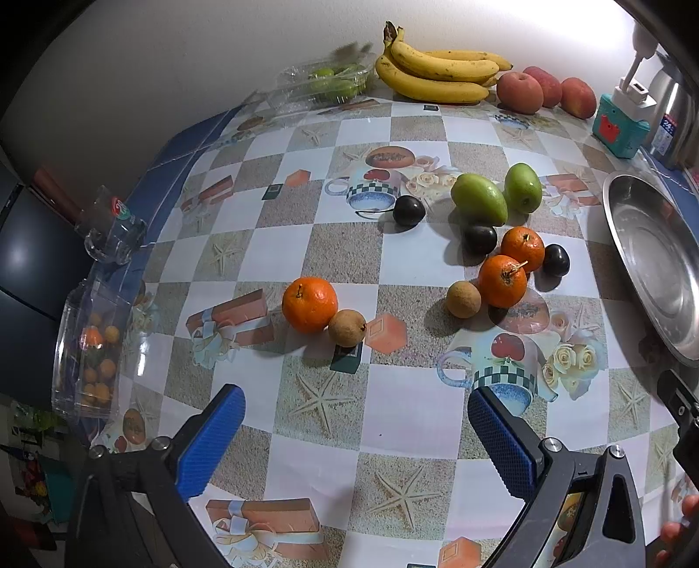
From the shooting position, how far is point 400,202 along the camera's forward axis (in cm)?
20.8

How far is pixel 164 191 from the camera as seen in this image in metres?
0.352

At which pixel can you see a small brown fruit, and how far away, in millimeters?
(346,327), 171 millimeters

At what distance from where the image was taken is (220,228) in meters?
0.269

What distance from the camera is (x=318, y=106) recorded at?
1.103 feet

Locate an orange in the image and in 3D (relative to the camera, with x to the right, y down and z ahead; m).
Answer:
(309, 305), at (-0.029, -0.002, 0.174)

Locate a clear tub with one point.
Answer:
(94, 348)

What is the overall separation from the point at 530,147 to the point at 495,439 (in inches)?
12.81

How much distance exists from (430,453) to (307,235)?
0.204 m

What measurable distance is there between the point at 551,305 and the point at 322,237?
0.204 metres

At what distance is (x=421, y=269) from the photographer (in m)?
0.202

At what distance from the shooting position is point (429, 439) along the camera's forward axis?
0.510 feet

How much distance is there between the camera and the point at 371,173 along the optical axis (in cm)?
25.1

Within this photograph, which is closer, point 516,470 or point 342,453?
point 516,470

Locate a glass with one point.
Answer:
(111, 232)

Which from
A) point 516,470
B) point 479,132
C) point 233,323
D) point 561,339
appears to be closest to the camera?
point 516,470

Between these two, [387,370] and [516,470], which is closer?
[516,470]

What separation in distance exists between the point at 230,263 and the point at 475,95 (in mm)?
386

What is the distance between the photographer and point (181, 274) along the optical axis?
258mm

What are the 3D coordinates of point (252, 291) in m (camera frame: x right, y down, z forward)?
(-0.090, -0.015, 0.227)

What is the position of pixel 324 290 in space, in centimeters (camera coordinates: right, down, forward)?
(-2.0, -1.2, 18.0)
